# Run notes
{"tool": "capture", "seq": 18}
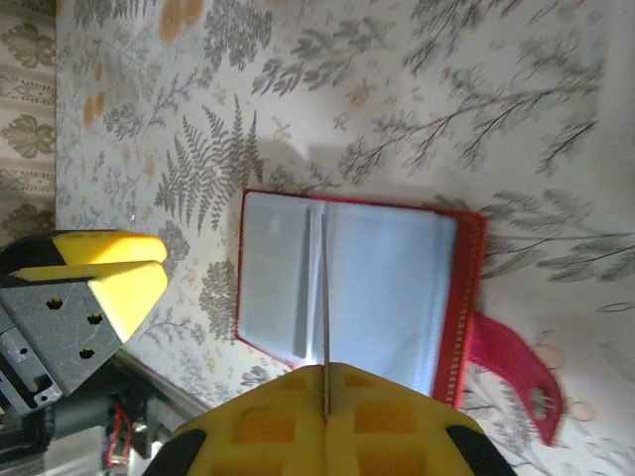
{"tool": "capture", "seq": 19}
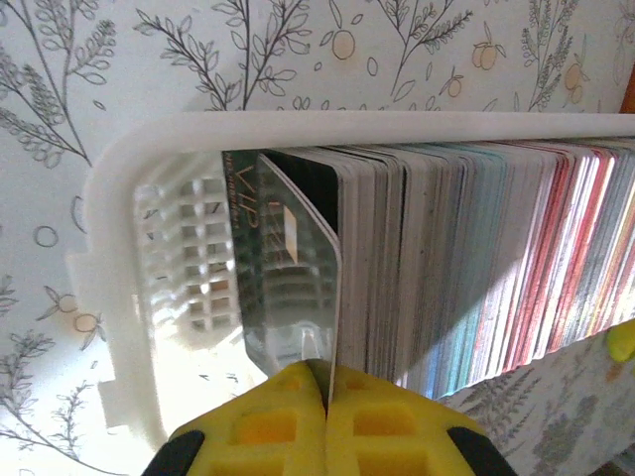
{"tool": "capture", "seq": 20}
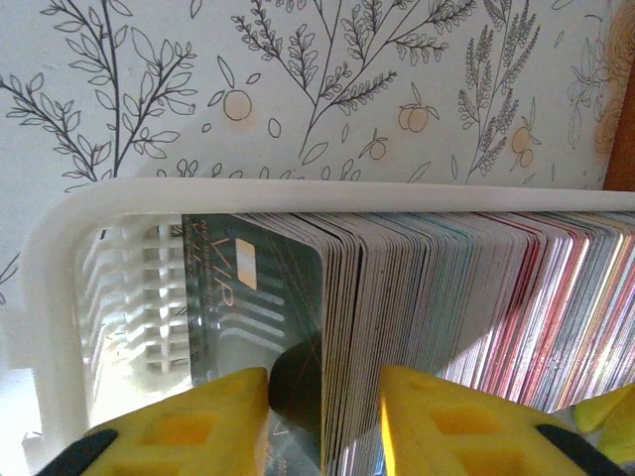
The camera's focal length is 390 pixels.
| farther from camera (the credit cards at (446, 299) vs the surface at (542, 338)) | The surface at (542, 338) |
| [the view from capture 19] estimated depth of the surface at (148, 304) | 13.2 centimeters |
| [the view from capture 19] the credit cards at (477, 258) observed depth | 11.0 centimeters |
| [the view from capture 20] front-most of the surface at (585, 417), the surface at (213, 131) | The surface at (213, 131) |
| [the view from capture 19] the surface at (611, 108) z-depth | 21.1 centimeters |
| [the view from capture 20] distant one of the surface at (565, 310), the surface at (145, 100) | The surface at (565, 310) |
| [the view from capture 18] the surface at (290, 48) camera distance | 23.6 centimeters |
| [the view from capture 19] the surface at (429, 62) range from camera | 14.8 centimeters |
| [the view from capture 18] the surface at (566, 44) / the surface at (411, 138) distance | 6.7 centimeters |
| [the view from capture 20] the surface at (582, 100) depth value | 18.2 centimeters |
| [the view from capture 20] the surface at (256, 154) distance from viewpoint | 12.7 centimeters |
